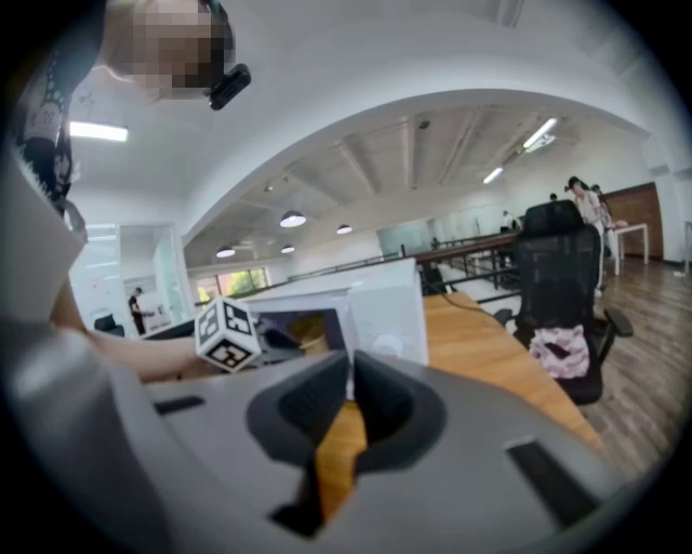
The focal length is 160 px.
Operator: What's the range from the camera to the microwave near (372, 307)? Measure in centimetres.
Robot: 20.0 centimetres
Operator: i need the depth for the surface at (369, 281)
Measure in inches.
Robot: 9.6 inches
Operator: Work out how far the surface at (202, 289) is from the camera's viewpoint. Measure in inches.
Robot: 184.6 inches
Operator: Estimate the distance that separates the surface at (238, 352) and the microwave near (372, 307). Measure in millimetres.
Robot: 195 millimetres
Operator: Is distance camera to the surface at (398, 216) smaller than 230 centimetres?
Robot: no
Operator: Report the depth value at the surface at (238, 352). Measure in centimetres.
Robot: 18.5 centimetres
